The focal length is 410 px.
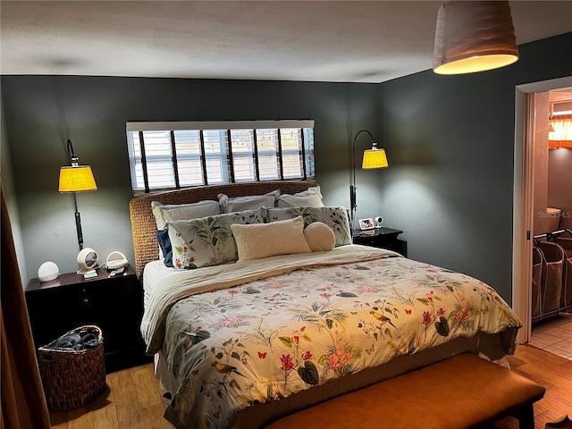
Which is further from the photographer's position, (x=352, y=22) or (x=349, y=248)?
(x=349, y=248)

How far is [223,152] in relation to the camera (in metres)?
4.04

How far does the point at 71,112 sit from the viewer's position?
342 cm

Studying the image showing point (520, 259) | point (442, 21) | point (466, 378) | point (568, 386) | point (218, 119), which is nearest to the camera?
point (442, 21)

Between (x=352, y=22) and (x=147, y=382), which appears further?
(x=147, y=382)

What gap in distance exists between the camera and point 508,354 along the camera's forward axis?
2555 mm

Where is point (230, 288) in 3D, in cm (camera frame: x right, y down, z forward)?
(-35, 46, 261)

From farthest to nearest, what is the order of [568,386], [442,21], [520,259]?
[520,259] → [568,386] → [442,21]

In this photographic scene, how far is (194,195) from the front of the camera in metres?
3.82

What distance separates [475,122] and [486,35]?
2.30 meters

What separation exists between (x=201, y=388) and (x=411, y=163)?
3306 mm

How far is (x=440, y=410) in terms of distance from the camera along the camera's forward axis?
183cm

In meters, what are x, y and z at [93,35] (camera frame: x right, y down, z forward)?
(-1.08, -1.00, 2.32)

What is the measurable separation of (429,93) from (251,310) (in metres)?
2.95

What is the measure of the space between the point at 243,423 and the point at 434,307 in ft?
3.82

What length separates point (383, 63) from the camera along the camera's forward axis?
11.8ft

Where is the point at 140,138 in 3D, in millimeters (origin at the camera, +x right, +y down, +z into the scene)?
(-1296, -674, 3695)

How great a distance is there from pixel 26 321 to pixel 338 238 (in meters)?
2.66

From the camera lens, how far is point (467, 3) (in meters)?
1.50

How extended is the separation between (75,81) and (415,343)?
127 inches

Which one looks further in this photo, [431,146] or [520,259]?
[431,146]

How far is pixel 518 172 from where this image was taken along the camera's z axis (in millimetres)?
3240

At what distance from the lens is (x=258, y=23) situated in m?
2.28
